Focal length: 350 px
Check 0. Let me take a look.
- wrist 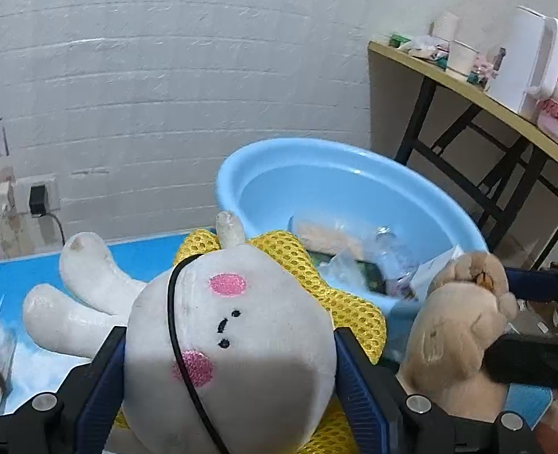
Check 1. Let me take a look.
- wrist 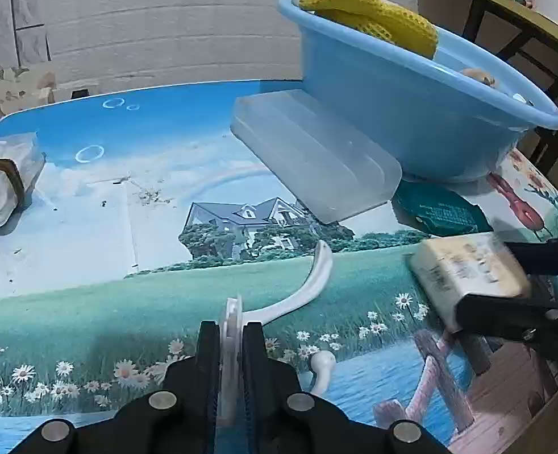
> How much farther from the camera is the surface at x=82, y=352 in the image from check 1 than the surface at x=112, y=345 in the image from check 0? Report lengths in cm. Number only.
3.0
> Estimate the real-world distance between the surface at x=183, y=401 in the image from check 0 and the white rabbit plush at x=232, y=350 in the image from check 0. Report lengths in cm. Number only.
2.0
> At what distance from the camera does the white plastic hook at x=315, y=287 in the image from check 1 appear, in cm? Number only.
16.5
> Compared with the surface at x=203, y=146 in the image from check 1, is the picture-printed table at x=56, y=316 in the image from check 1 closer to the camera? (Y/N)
Y
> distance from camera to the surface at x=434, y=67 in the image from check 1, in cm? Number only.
15.7
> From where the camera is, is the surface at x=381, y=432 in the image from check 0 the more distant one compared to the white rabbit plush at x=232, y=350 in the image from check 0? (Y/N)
N
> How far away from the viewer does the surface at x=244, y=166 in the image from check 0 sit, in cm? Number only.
32.0
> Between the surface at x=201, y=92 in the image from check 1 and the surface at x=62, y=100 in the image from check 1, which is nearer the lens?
surface at x=201, y=92 in the image from check 1
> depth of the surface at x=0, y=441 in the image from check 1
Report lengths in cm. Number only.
8.4
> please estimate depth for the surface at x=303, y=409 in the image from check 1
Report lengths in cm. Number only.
7.5
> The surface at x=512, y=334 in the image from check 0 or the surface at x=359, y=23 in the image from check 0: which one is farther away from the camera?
surface at x=359, y=23 in the image from check 0
